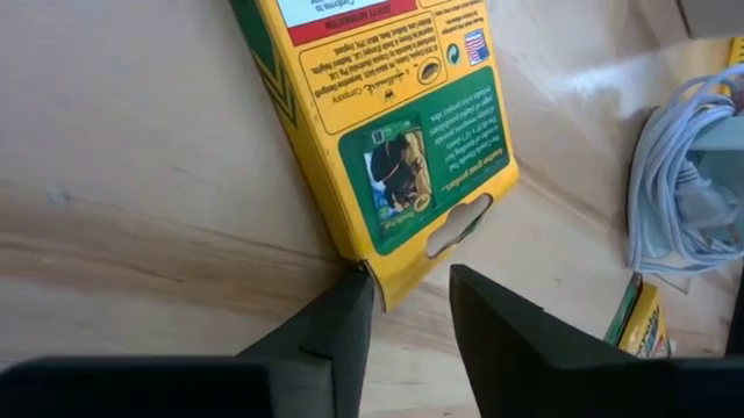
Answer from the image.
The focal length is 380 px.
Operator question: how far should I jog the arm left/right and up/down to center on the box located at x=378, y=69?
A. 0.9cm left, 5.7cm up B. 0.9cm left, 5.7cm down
A. 0.9cm left, 5.7cm up
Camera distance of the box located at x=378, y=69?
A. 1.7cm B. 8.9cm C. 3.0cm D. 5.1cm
B. 8.9cm
